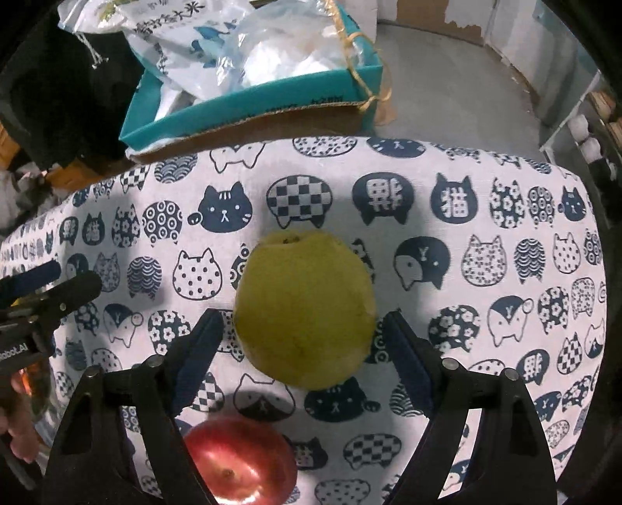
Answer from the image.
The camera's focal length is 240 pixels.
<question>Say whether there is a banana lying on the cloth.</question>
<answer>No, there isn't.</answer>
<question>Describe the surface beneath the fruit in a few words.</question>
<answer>White cloth with cat prints</answer>
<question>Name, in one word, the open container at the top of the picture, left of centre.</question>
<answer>Box</answer>
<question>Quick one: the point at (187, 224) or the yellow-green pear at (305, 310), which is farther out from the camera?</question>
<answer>point at (187, 224)</answer>
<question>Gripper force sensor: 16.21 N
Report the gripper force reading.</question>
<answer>16.21 N</answer>
